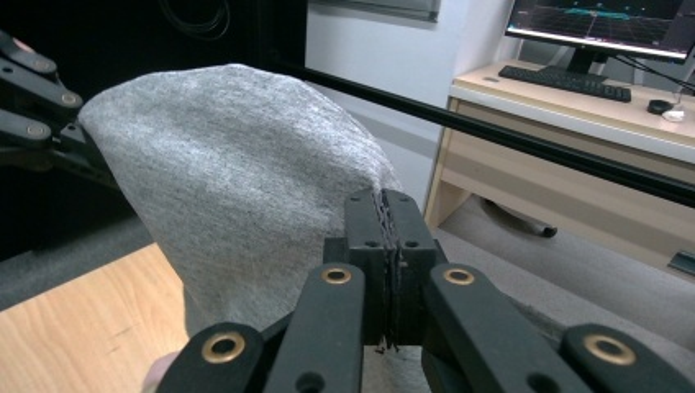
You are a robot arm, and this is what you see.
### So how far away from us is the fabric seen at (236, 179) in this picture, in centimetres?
Estimated at 12.2 cm.

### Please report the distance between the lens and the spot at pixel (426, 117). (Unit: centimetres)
I'd say 104.4 cm.

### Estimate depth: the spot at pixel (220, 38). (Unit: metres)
About 1.354 m from the camera.

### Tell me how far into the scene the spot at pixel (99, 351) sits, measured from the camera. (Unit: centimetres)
It's roughly 45.6 cm from the lens.

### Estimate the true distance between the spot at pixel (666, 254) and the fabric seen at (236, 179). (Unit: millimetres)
Best guess: 1400 mm.

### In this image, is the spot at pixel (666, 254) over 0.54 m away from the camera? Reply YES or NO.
YES

